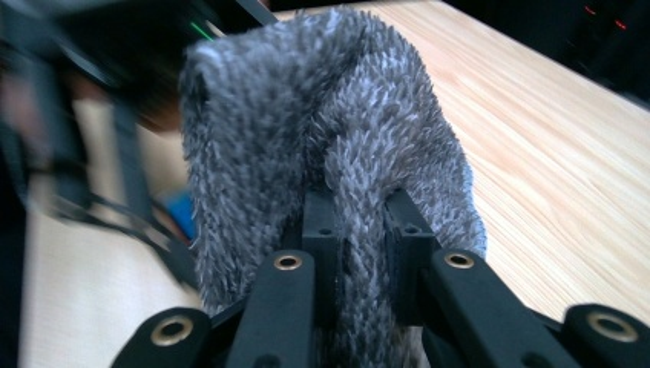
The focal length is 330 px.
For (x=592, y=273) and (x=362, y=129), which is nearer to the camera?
(x=362, y=129)

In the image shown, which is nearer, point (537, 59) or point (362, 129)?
point (362, 129)

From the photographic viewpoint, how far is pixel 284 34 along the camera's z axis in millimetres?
82

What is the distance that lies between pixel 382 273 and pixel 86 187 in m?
0.097

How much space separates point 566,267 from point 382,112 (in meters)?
0.225

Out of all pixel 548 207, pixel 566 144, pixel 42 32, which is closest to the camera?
pixel 42 32

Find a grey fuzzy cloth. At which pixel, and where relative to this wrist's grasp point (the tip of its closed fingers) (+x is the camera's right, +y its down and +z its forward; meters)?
(330, 144), offset (-0.007, -0.017, -0.023)

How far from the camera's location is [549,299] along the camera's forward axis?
8.42 inches

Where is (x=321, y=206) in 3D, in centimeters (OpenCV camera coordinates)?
(-0.1, 0.6, 8.5)

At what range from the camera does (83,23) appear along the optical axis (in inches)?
4.01

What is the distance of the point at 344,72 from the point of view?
0.290ft

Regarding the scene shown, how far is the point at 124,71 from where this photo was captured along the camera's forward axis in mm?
109

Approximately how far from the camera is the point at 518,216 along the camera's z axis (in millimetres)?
260

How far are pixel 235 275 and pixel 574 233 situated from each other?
270 mm

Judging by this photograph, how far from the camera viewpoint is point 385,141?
88 millimetres

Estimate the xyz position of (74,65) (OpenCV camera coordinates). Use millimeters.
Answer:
(-80, -38, 106)

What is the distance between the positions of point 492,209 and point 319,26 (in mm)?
231

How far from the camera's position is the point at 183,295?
19.6cm
